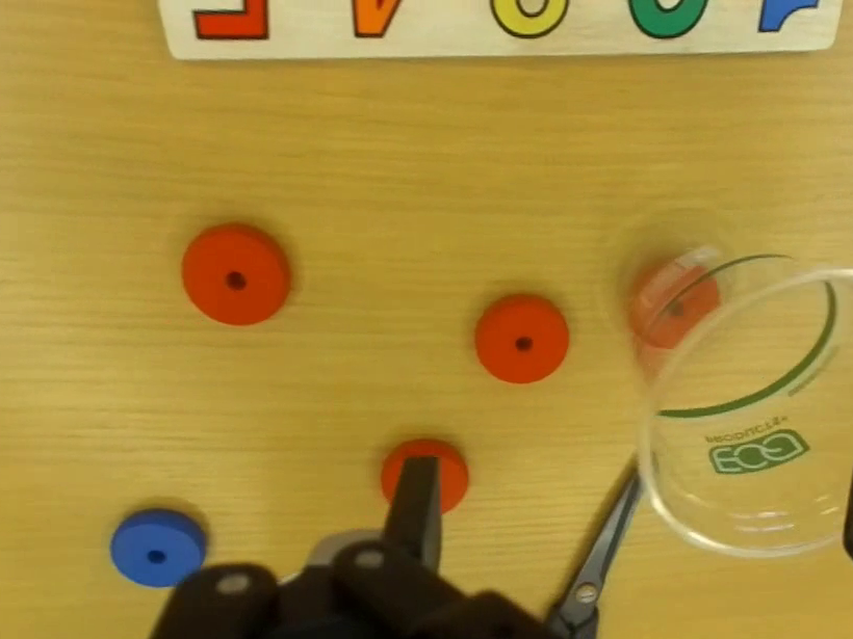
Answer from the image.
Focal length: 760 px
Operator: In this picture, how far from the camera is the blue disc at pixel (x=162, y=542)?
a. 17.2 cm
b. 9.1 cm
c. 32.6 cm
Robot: c.
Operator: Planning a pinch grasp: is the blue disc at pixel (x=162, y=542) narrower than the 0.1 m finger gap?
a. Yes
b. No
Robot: a.
